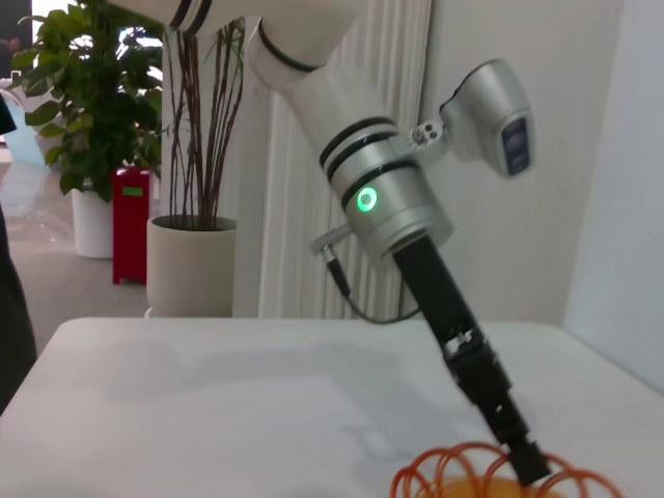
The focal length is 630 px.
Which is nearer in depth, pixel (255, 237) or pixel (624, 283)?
pixel (624, 283)

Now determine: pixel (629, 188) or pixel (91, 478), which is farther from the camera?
pixel (629, 188)

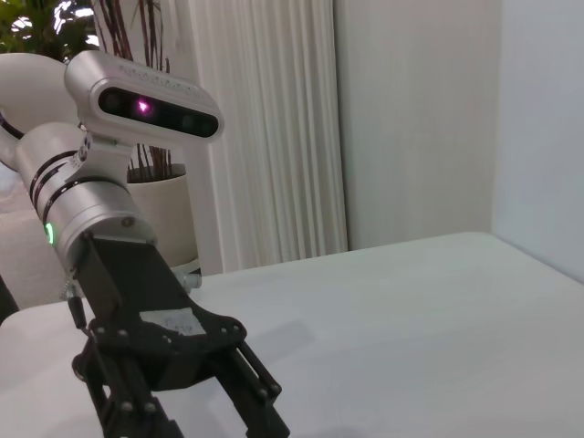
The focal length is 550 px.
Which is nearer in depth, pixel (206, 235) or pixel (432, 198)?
pixel (432, 198)

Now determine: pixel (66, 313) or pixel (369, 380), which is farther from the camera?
pixel (66, 313)

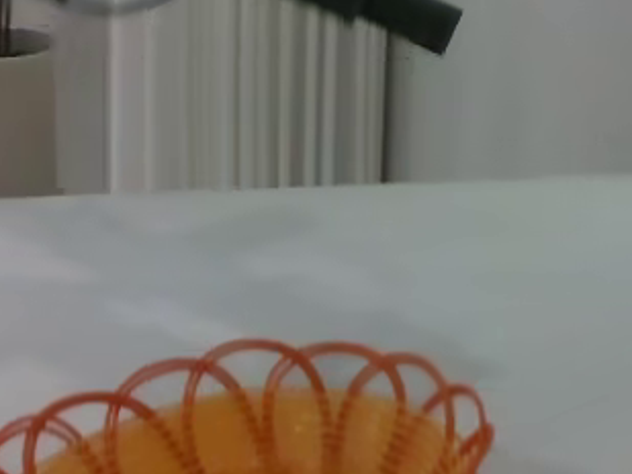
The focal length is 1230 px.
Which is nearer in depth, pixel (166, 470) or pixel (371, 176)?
pixel (166, 470)

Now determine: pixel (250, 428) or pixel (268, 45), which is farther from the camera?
pixel (268, 45)

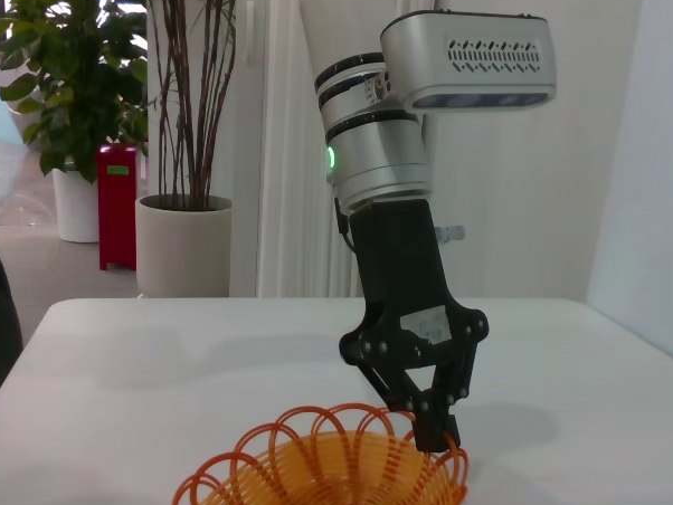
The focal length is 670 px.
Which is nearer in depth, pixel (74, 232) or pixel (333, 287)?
pixel (333, 287)

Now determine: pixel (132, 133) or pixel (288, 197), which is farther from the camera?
pixel (132, 133)

